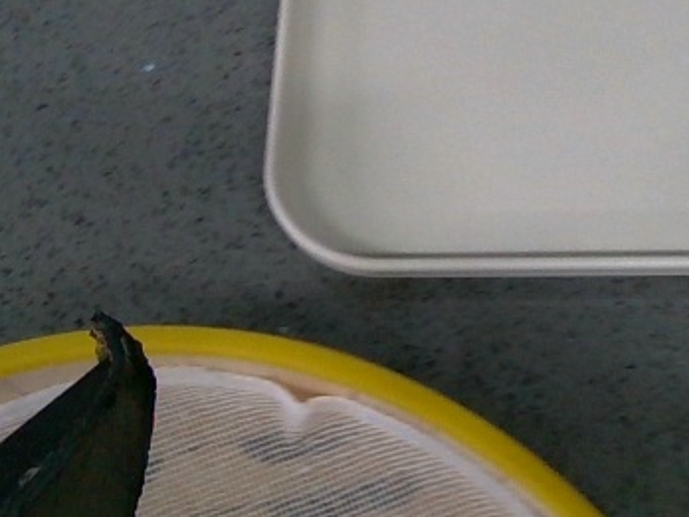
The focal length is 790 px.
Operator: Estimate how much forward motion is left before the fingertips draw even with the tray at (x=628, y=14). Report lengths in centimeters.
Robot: Around 20.8 cm
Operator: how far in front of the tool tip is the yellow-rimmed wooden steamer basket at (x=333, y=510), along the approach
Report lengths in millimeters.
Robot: Around 30 mm
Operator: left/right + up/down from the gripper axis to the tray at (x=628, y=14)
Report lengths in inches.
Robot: Right: 2.9 in, then down: 0.9 in
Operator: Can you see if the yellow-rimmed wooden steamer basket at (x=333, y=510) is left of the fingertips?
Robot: Yes
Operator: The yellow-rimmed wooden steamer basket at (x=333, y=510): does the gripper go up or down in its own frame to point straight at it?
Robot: Down
